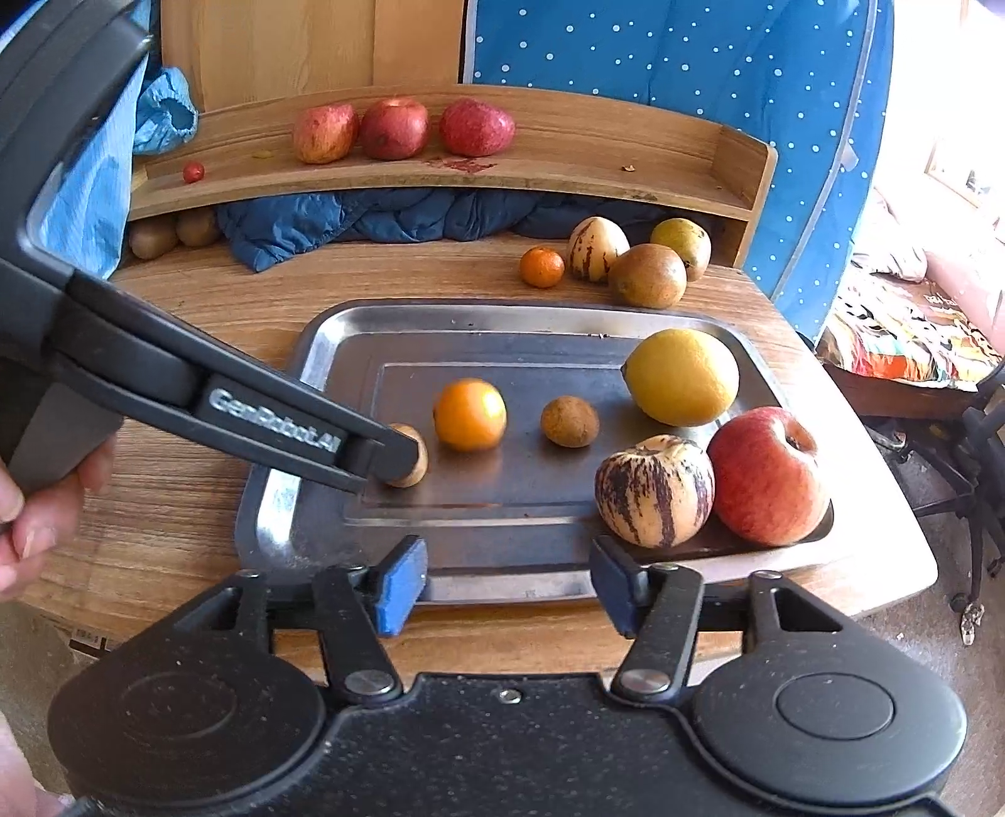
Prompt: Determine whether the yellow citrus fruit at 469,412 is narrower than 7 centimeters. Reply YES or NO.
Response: YES

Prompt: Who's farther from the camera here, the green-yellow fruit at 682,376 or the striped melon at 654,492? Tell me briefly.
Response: the green-yellow fruit

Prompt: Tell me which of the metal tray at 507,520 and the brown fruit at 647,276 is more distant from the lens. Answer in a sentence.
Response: The brown fruit is deeper.

